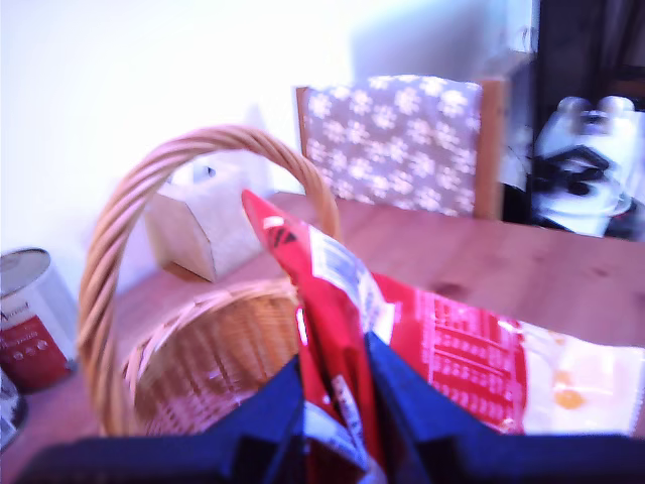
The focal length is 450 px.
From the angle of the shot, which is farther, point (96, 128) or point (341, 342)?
point (96, 128)

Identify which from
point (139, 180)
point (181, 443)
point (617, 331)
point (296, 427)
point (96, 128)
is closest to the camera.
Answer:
point (181, 443)

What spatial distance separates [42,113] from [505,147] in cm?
56.2

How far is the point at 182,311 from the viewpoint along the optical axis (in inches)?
13.49

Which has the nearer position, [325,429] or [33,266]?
[325,429]

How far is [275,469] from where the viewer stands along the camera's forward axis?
74 mm

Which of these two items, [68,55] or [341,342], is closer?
[341,342]

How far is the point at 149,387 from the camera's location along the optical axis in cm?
30.7

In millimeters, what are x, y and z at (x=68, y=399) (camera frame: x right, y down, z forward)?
(-261, 152, 457)

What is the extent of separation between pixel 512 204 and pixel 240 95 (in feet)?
1.481

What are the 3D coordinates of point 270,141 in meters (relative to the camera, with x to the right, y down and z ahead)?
(-0.034, -0.061, 0.261)

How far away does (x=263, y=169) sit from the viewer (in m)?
0.792

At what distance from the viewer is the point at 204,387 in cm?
37.2

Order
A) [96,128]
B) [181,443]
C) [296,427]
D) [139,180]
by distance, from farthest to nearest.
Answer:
1. [96,128]
2. [139,180]
3. [296,427]
4. [181,443]

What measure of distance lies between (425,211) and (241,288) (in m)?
0.377

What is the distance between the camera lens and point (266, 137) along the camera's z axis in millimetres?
258

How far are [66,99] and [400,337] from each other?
534 mm

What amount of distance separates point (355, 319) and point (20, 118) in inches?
21.01

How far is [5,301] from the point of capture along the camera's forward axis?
430 millimetres

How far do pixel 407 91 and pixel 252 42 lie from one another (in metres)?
0.276

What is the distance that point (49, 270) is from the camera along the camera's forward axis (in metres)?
0.465

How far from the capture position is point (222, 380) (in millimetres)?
384

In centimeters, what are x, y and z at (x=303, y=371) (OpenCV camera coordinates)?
(-0.6, 2.8, 10.2)
